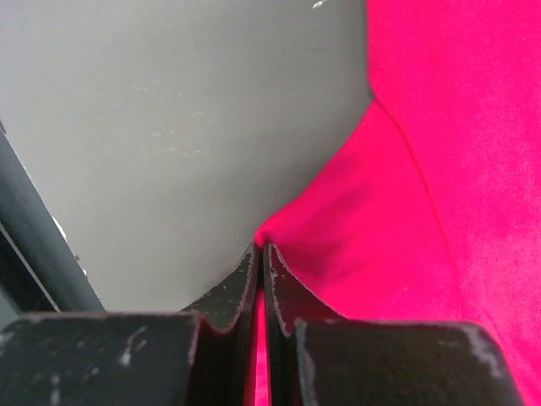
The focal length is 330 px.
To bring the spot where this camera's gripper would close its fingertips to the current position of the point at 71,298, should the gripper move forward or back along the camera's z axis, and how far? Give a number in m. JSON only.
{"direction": "forward", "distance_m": 0.035}

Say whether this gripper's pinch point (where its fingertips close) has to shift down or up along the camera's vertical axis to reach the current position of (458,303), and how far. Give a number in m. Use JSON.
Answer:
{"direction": "down", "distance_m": 0.028}

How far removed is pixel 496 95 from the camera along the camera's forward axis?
119 mm

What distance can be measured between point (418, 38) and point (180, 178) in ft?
0.331

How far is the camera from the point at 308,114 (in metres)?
0.124

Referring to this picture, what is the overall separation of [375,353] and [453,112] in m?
0.118

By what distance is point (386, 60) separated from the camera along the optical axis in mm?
114

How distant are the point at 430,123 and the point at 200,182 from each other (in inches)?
3.63

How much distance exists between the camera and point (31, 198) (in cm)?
15.4

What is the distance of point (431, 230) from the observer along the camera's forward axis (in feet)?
0.472

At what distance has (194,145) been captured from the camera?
0.129 m

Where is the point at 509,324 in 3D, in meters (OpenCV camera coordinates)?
(0.127, 0.063, 0.174)

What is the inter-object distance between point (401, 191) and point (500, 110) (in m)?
0.046

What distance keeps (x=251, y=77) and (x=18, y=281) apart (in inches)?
6.09

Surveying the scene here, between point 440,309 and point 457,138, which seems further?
point 440,309

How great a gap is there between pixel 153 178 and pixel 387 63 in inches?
3.87

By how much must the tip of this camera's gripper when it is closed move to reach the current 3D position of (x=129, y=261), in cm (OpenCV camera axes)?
(-6.2, 0.6, 0.5)

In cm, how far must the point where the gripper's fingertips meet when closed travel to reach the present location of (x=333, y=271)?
3.4

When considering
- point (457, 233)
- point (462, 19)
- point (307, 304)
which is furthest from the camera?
point (457, 233)

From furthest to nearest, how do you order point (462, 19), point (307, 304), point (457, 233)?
1. point (457, 233)
2. point (462, 19)
3. point (307, 304)

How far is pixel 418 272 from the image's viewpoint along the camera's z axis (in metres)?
0.153

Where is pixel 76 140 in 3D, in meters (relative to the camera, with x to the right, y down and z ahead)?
(-0.075, -0.025, 0.126)

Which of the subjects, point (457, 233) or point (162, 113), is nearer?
point (162, 113)

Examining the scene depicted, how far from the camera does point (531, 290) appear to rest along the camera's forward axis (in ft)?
0.538

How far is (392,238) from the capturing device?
0.474 feet

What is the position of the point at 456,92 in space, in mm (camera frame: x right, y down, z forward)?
(67, -41, 119)

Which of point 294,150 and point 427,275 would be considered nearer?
point 294,150
